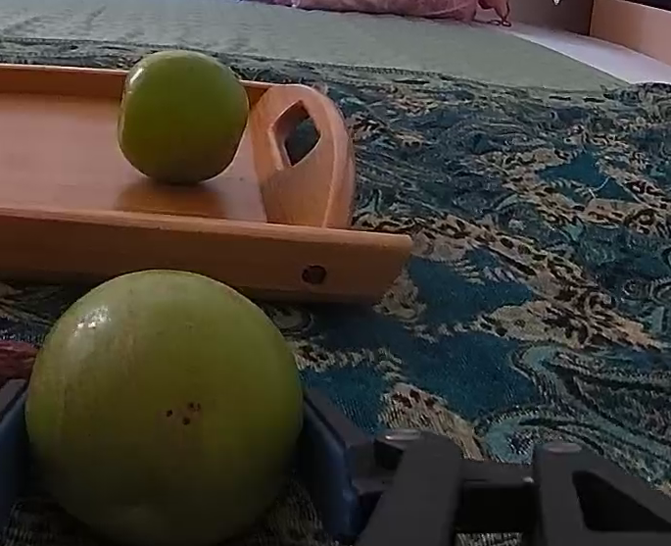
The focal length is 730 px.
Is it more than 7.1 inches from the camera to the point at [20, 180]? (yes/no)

yes

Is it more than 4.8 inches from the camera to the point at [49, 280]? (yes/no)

yes

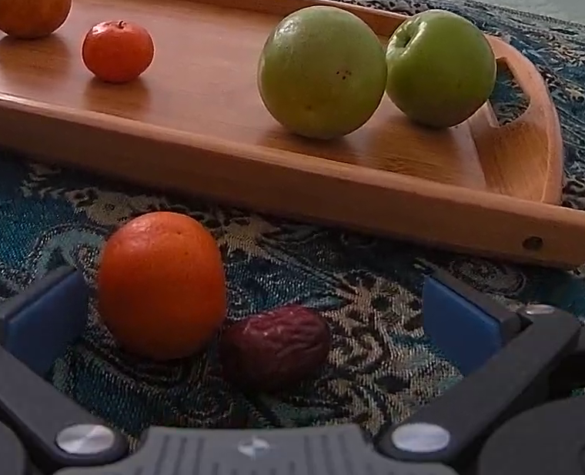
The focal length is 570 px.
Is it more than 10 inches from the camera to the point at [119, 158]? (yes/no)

no

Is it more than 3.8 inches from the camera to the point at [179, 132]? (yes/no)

yes

